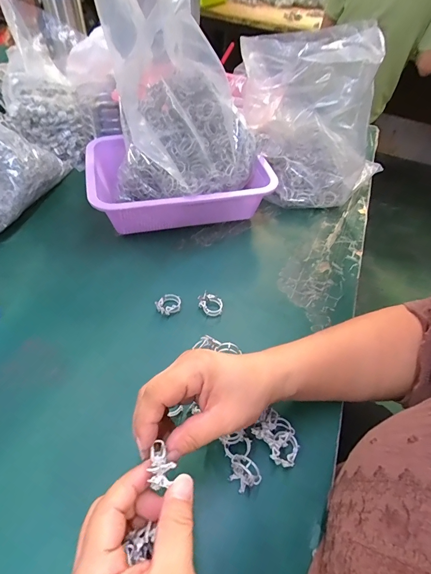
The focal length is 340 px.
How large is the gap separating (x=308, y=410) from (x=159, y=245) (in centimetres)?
29.7

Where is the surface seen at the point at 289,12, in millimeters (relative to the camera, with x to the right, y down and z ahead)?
(273, -1009, 1237)

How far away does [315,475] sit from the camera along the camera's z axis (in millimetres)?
302

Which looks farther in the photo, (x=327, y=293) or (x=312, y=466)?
(x=327, y=293)

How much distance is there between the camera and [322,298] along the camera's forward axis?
44.4 cm

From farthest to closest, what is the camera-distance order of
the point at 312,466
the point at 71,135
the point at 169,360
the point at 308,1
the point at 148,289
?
the point at 308,1, the point at 71,135, the point at 148,289, the point at 169,360, the point at 312,466

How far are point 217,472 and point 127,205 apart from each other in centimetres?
32.6

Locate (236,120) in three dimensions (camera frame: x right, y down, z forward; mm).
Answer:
(29, -232, 467)

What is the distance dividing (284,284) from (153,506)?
1.003ft

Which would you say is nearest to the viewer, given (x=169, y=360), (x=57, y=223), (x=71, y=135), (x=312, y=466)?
(x=312, y=466)

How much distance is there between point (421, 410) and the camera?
24.5 cm

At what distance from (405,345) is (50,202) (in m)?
0.525

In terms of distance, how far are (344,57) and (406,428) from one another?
421mm

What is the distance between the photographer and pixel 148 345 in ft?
1.289

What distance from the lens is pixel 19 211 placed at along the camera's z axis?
0.471 m

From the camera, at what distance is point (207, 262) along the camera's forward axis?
1.528ft

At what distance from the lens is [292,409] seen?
332 mm

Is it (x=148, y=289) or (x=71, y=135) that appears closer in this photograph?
(x=148, y=289)

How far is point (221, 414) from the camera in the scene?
0.245 meters

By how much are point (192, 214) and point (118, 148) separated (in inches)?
7.00

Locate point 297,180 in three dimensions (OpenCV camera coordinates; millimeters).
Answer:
(134, -175, 551)

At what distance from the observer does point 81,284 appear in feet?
1.410
